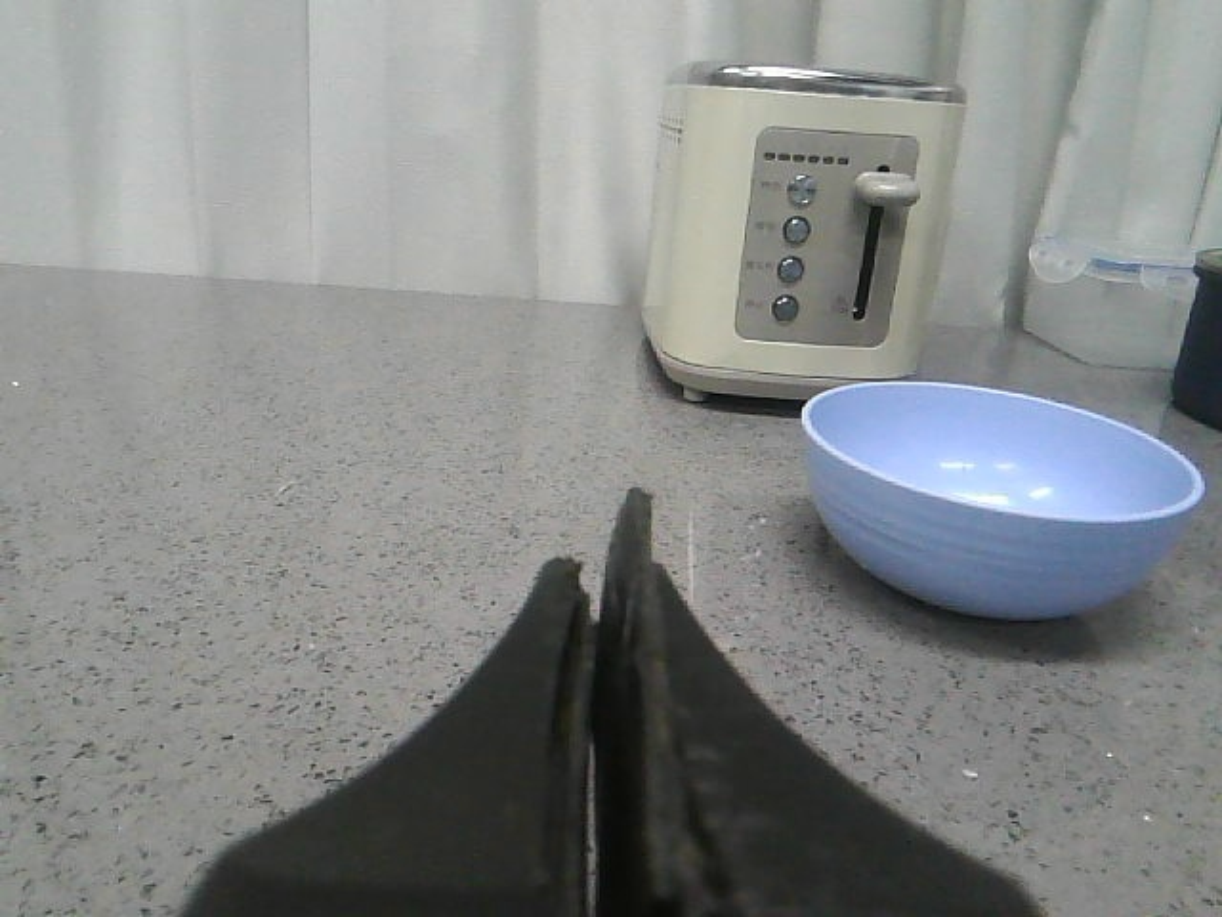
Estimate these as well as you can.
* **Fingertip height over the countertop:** 10 centimetres
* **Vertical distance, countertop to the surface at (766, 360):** 3 centimetres
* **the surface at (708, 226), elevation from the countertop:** 10 centimetres
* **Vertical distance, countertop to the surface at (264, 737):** 0 centimetres
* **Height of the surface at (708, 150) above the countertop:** 14 centimetres
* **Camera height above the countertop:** 17 centimetres
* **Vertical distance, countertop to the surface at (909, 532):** 4 centimetres
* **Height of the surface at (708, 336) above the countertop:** 4 centimetres
